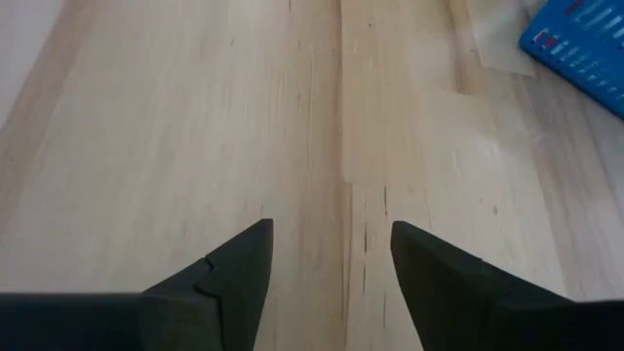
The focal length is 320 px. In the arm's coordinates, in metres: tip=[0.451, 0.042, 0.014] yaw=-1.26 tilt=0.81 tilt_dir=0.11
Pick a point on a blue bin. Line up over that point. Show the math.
Blue bin: at (572, 35)
Where the gripper would land: (323, 245)
Gap right in the picture: about 0.147 m
Gap up in the picture: about 0.123 m
Picture right, in the arm's axes = (cos(yaw), sin(yaw)) = (cos(-1.26), sin(-1.26)) = (0.306, -0.952)
Picture up, in the arm's axes = (-sin(yaw), cos(yaw)) = (0.952, 0.306)
Move = gap right * picture right + gap up * picture up = 0.147 * (0.306, -0.952) + 0.123 * (0.952, 0.306) = (0.162, -0.102) m
New position = tip + move = (0.451, 0.042) + (0.162, -0.102) = (0.613, -0.060) m
Distance to move = sqrt(0.162^2 + (-0.102)^2) = 0.191 m
Lined up already (within 0.02 m)? 0.191 >= 0.02, so no
